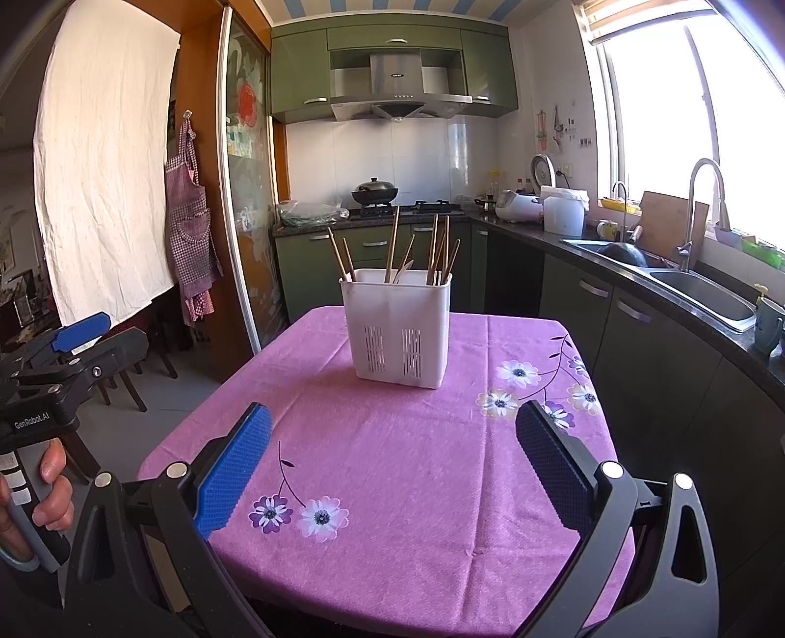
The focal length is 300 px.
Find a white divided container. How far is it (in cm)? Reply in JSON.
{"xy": [399, 324], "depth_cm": 39.2}
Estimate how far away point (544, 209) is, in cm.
121.6
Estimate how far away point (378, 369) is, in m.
0.439
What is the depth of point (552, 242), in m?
1.001
